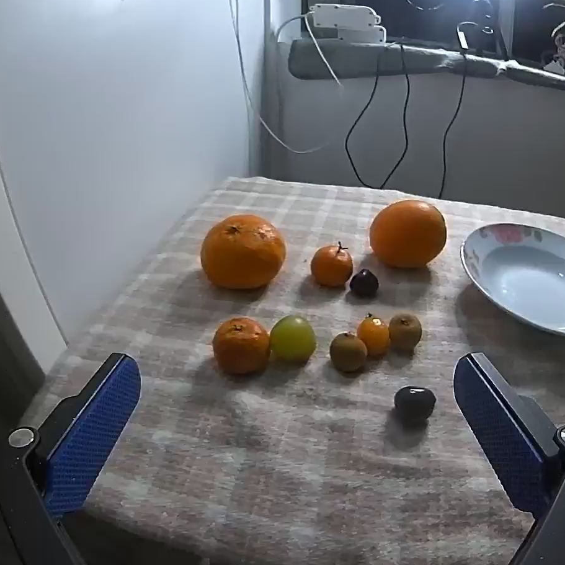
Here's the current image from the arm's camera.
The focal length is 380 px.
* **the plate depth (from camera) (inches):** 13
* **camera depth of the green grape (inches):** 10
